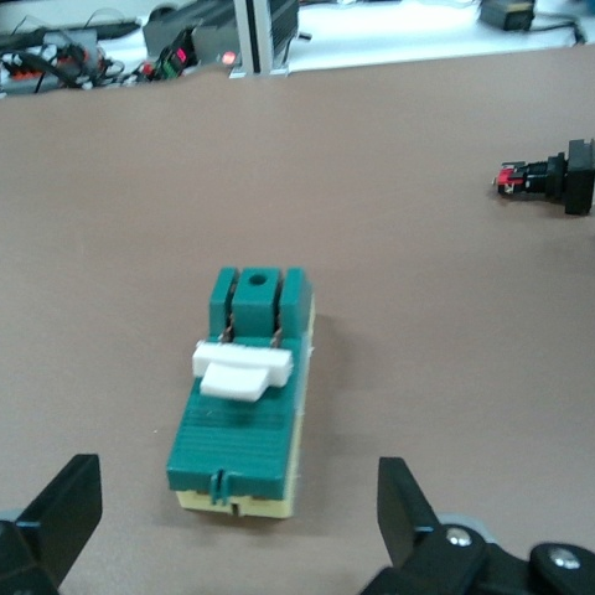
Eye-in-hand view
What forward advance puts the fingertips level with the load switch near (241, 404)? 1.1 inches.
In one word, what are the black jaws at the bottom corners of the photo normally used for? Gripping
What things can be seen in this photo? A green and cream knife switch with a white handle, a black and red component, black gripper jaws, and a jumble of cables and equipment beyond a brown surface.
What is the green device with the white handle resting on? A brown surface
